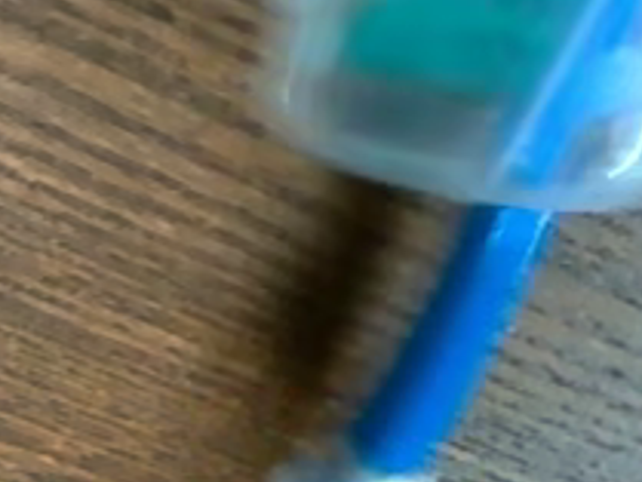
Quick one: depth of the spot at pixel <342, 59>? 70 mm
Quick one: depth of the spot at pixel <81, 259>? 74 mm
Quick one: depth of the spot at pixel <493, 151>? 72 mm
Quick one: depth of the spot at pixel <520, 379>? 83 mm
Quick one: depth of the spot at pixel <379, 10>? 69 mm
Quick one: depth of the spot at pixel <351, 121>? 71 mm
